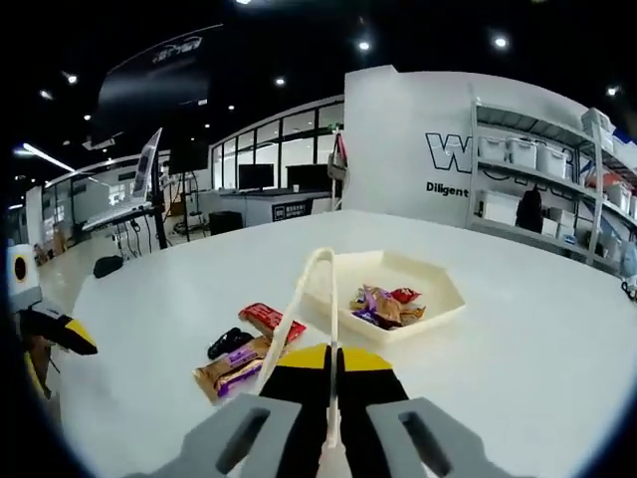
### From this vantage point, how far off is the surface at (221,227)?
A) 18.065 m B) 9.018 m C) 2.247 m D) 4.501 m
C

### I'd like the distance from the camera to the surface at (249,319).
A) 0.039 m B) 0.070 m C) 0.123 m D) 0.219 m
D

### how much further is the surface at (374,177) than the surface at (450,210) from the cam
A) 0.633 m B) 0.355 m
B

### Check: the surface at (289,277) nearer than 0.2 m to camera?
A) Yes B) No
B

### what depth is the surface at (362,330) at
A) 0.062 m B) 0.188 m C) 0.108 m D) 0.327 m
B

